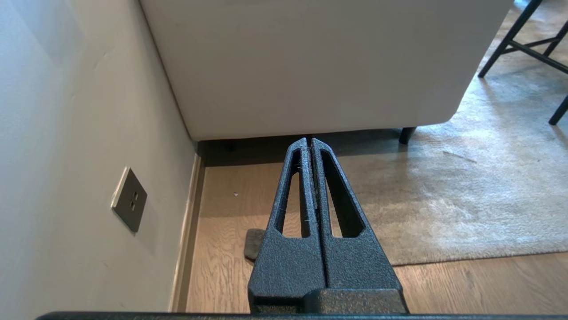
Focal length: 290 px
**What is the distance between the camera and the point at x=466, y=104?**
Along the camera's viewing axis, the point at x=466, y=104 is 1233 millimeters out.

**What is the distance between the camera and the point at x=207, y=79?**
Along the camera's viewing axis, the point at x=207, y=79 is 745 millimeters out.

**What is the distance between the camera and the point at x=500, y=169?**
Along the camera's viewing axis, the point at x=500, y=169 is 997 millimeters out.

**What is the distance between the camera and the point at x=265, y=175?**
Along the camera's viewing axis, the point at x=265, y=175 is 1006 millimeters out.

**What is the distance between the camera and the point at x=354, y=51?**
Along the camera's viewing axis, the point at x=354, y=51 is 721 millimeters out.

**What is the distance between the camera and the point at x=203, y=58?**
Along the camera's viewing axis, the point at x=203, y=58 is 700 millimeters out.

